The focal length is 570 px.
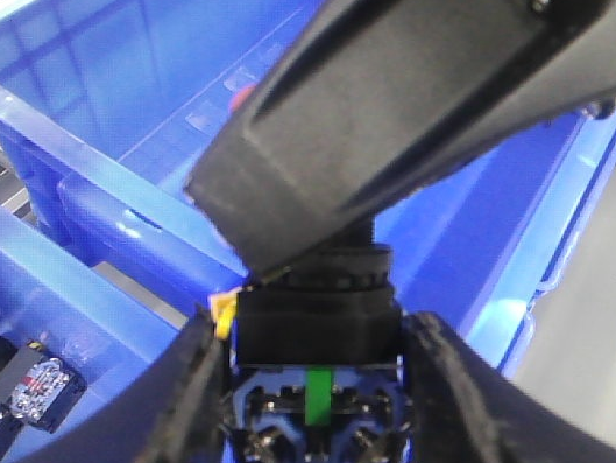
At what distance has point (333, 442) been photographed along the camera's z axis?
10.9cm

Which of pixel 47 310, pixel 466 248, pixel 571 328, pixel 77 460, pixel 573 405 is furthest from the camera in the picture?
pixel 571 328

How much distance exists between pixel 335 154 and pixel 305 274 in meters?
0.023

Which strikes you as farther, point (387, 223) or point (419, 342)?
point (387, 223)

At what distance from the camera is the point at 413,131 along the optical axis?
9.3 centimetres

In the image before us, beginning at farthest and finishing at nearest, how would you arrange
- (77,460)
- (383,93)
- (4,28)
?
(4,28) → (383,93) → (77,460)

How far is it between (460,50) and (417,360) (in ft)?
0.170

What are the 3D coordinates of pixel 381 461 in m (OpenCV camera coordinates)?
(0.014, 0.043, 0.109)

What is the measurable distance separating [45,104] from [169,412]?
1.127ft

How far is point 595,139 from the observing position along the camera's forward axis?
0.300 metres

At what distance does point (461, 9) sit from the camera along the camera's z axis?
3.50 inches

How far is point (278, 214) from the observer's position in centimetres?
9.6

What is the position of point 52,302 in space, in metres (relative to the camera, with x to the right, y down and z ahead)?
(-0.106, 0.029, 0.241)

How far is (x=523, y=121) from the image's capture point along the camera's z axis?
9.3cm

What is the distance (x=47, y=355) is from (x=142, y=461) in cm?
31.4

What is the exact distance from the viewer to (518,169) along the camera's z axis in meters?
0.483

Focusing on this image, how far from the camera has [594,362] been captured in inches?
39.86

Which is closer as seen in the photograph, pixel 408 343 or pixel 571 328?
pixel 408 343

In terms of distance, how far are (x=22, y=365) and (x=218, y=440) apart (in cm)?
28.1

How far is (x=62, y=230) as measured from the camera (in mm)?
369

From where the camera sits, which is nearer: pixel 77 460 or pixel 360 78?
pixel 77 460

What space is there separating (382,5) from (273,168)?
0.031 metres

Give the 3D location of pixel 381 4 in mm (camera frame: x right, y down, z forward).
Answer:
(12, -36, 90)
